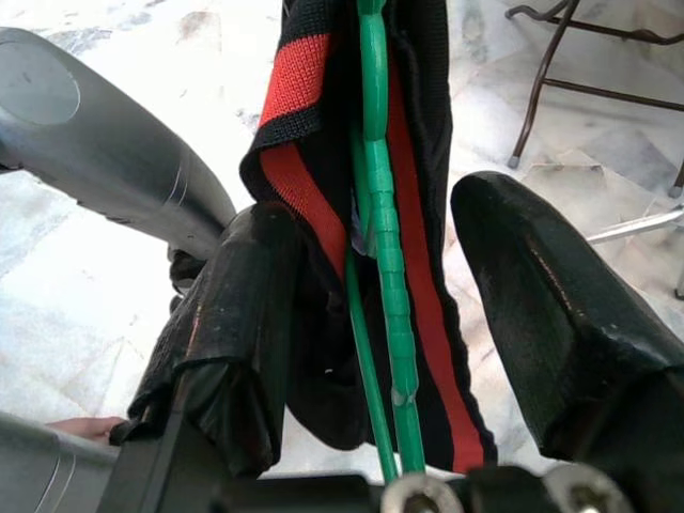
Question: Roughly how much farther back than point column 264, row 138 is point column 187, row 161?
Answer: Around 10.4 inches.

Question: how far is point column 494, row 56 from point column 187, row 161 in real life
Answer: Around 45.7 inches.

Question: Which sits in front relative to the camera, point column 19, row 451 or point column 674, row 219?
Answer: Point column 19, row 451.

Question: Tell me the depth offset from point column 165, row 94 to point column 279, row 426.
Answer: Around -38.7 inches.

